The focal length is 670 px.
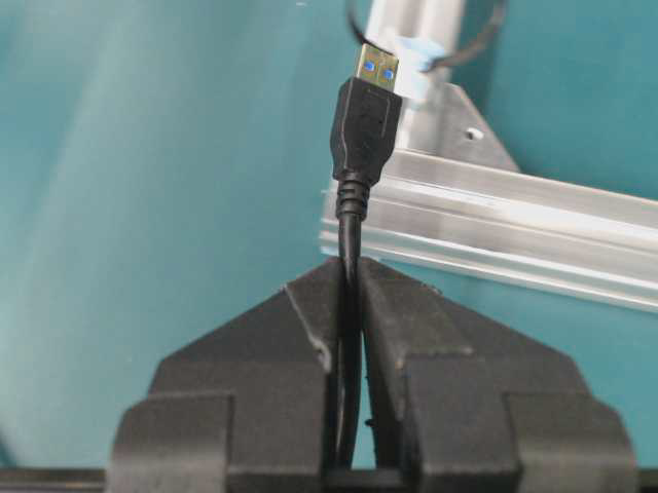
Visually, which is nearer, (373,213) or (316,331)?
(316,331)

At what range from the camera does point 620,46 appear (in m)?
0.27

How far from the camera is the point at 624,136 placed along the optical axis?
25.6 cm

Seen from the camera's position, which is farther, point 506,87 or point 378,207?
point 506,87

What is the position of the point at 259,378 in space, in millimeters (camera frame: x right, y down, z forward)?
(-9, 16, 89)

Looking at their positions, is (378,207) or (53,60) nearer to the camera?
(378,207)

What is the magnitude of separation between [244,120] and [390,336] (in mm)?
166

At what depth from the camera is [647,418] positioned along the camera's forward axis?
22.8 centimetres

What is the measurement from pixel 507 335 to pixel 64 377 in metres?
0.17

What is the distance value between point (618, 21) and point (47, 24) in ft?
0.74

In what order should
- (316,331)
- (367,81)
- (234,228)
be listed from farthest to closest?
(234,228) → (367,81) → (316,331)

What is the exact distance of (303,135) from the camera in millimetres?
251

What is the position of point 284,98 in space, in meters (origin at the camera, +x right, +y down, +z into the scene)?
(-0.015, -0.060, 0.254)

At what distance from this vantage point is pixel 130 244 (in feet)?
0.78

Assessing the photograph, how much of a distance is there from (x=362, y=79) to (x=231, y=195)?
10.4cm

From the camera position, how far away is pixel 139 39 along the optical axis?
258 mm

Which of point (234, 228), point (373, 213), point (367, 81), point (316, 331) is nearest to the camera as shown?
point (316, 331)

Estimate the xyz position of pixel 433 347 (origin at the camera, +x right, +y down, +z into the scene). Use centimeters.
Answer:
(1.6, 1.3, 9.8)

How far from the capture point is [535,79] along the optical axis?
0.26 metres

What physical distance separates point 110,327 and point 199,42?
0.11 meters

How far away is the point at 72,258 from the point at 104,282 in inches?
0.58

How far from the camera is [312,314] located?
114 millimetres

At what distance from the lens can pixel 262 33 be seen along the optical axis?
261mm
